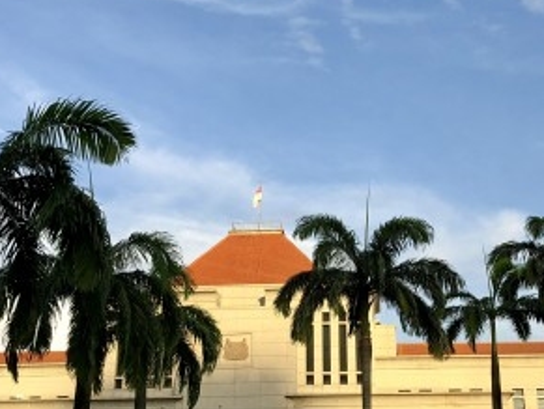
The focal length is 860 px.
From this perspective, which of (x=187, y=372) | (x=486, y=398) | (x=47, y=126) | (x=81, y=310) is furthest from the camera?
(x=486, y=398)

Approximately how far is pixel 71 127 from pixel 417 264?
1820cm

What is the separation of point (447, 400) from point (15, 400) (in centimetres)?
2611

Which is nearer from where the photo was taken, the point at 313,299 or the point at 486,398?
the point at 313,299

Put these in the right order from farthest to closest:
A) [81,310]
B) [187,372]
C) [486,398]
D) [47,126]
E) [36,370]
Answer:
[36,370] > [486,398] > [187,372] > [81,310] > [47,126]

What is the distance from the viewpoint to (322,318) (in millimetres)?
51736

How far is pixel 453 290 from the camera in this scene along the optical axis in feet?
104

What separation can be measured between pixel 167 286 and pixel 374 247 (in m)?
10.3

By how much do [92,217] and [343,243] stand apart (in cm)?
1704

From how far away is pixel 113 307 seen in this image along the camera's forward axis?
22097 mm

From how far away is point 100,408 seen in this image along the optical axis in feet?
166

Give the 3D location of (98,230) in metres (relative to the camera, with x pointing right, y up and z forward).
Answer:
(-3.19, -0.49, 15.98)

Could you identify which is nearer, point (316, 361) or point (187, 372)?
point (187, 372)

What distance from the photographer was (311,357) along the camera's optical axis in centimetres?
5137

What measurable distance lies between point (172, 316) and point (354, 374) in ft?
94.6

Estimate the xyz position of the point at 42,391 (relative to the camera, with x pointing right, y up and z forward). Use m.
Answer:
(-14.79, -12.08, 56.10)

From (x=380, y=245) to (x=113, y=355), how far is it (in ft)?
84.5

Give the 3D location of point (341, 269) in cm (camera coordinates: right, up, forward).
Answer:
(258, -244, 3183)

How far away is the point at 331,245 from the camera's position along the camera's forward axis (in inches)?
1249

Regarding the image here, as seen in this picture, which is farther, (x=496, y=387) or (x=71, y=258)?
(x=496, y=387)

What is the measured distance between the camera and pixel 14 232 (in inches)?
662

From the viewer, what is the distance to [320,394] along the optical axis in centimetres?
4966

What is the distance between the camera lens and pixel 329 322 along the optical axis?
5180 cm
